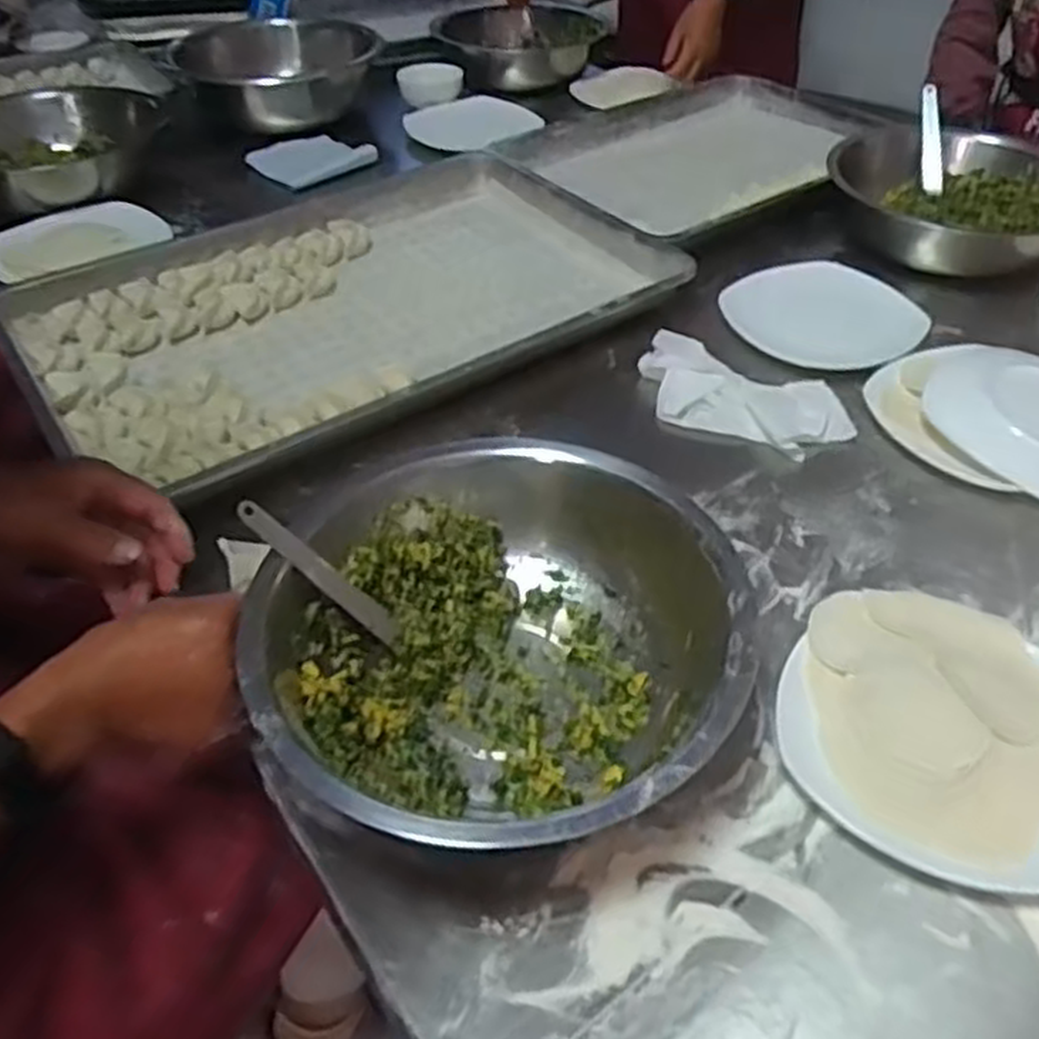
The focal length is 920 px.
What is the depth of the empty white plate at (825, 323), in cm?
90.4
